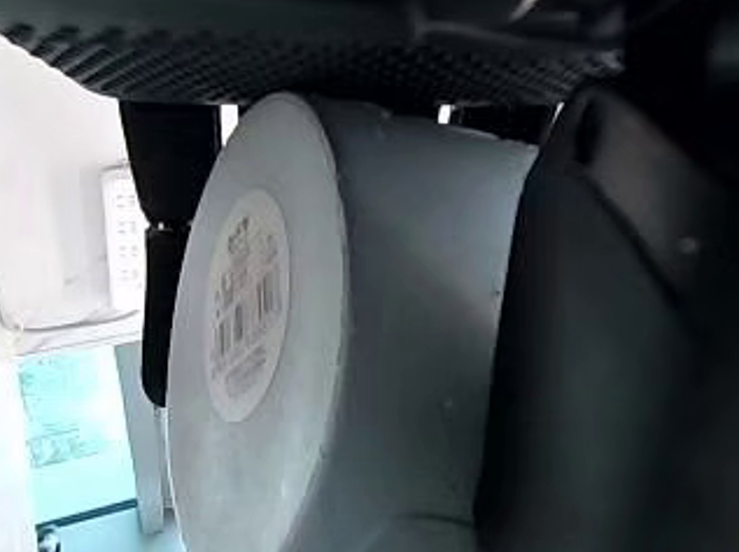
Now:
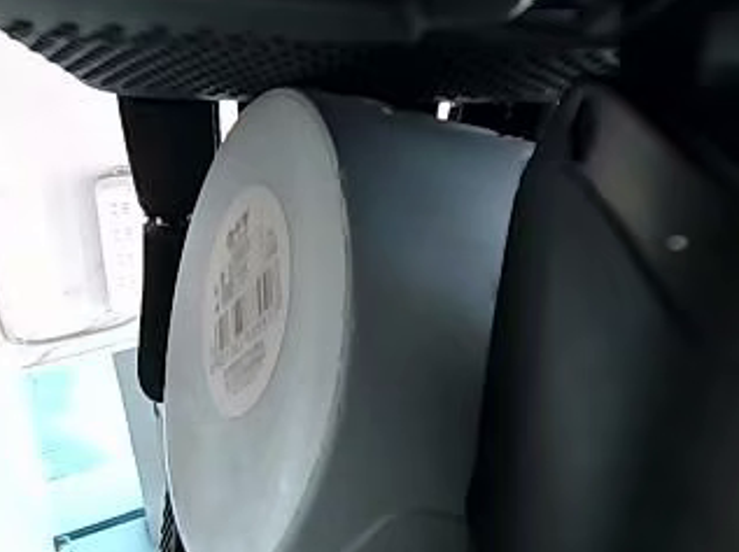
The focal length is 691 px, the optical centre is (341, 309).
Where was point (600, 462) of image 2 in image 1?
on the gripper
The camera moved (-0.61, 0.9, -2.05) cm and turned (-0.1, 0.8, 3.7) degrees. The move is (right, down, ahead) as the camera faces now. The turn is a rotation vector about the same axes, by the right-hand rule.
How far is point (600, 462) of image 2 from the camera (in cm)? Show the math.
Match in image 1: it moves with the camera, so can't triangulate
Estimated depth ≈ 4.8 cm
